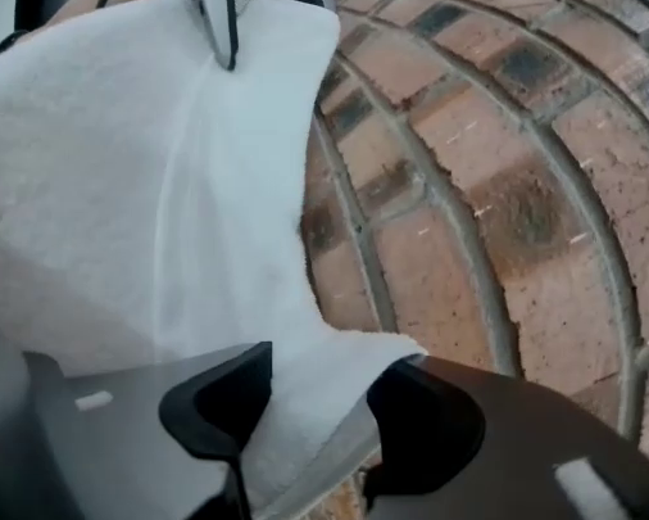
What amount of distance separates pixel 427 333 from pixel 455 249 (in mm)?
44

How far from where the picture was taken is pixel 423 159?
0.316 feet

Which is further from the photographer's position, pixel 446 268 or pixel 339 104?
pixel 339 104

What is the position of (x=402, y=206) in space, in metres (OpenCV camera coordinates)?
(0.045, -0.031, 0.106)

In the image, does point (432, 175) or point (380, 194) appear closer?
point (432, 175)

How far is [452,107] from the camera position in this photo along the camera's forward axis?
0.082 m

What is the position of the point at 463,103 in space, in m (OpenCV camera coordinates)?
(0.079, -0.087, 0.076)

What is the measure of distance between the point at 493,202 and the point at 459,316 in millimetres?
55

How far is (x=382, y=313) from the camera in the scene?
11.0 centimetres

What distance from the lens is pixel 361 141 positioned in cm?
13.1

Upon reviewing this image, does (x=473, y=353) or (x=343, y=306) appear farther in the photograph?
(x=343, y=306)

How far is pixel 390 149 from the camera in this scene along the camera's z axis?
0.112m

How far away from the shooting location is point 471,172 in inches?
3.06

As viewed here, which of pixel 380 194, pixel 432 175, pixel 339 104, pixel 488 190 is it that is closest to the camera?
pixel 488 190

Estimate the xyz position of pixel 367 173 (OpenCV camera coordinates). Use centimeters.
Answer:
(3.0, -5.9, 12.6)

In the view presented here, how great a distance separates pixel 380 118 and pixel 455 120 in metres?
0.056

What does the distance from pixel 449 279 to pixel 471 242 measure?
0.81 inches

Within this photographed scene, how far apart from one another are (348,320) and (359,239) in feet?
0.183

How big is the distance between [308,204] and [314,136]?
7.4 cm

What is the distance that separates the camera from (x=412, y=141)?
10.1cm

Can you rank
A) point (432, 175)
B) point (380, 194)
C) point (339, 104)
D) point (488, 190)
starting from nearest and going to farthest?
point (488, 190), point (432, 175), point (380, 194), point (339, 104)

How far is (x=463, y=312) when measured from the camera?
7.8 centimetres

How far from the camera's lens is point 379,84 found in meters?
0.119
